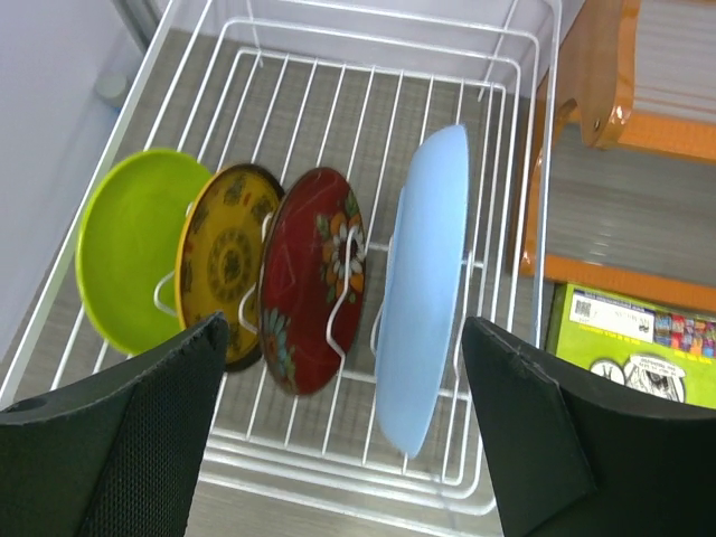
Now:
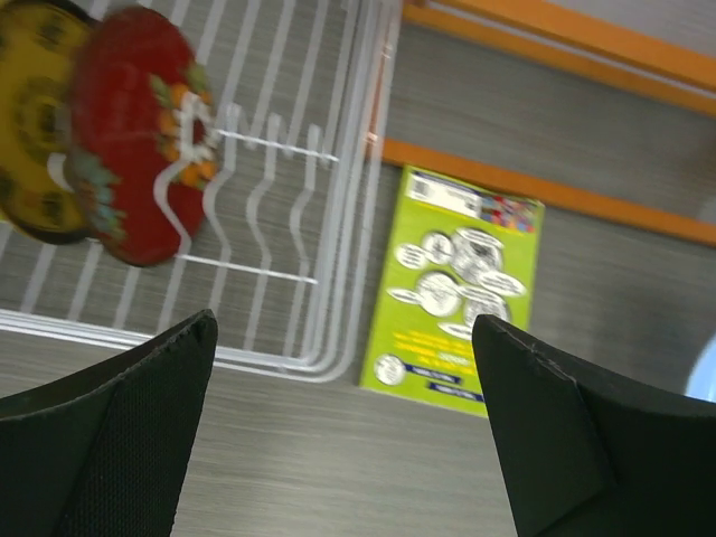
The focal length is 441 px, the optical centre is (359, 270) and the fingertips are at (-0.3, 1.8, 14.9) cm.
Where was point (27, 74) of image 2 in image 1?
[219, 231]
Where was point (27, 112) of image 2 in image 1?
[218, 261]
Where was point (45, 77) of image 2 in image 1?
[231, 228]
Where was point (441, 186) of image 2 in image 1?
[607, 305]
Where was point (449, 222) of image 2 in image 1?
[618, 347]
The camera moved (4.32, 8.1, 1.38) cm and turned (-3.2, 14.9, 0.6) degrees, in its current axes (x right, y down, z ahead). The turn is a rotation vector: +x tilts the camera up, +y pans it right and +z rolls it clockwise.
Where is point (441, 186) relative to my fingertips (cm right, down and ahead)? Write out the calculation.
Match in image 1: (607, 305)
Lens distortion: small
Corrected for the turn = (607, 305) rotated by (3.2, -14.9, -0.6) degrees = (472, 276)
Disparity in y = 276 - 186 = 90 px
Pixels from centre = 276 - 270 = 6 px
Depth = (focal length × move down - pixels from centre × move ahead) / disparity = (441 × 8.1 - 6 × 1.38) / 90 = (3572.1 - 8.28) / 90 = 3563.82 / 90 = 39.6 cm
Right of the camera = (x - centre x) × depth / focal length = (441 - 359) × 39.6 / 441 = 7.4 cm
Down from the camera = (y - centre y) × depth / focal length = (186 - 270) × 39.6 / 441 = -7.5 cm
From the fingertips = (right, down, depth) - fingertips = (7.4, -7.5, 39.6) - (-0.3, 1.8, 14.9) = (7.7, -9.3, 24.7) cm
Would closing now pinch that exact spot? no
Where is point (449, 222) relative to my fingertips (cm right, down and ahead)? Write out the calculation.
Match in image 1: (618, 347)
Lens distortion: small
Corrected for the turn = (618, 347) rotated by (3.2, -14.9, -0.6) degrees = (481, 313)
Disparity in y = 313 - 222 = 91 px
Pixels from centre = 313 - 270 = 43 px
Depth = (focal length × move down - pixels from centre × move ahead) / disparity = (441 × 8.1 - 43 × 1.38) / 91 = (3572.1 - 59.34) / 91 = 3512.76 / 91 = 38.6 cm
Right of the camera = (x - centre x) × depth / focal length = (449 - 359) × 38.6 / 441 = 7.9 cm
Down from the camera = (y - centre y) × depth / focal length = (222 - 270) × 38.6 / 441 = -4.2 cm
From the fingertips = (right, down, depth) - fingertips = (7.9, -4.2, 38.6) - (-0.3, 1.8, 14.9) = (8.2, -6.0, 23.7) cm
Would closing now pinch that exact spot? no
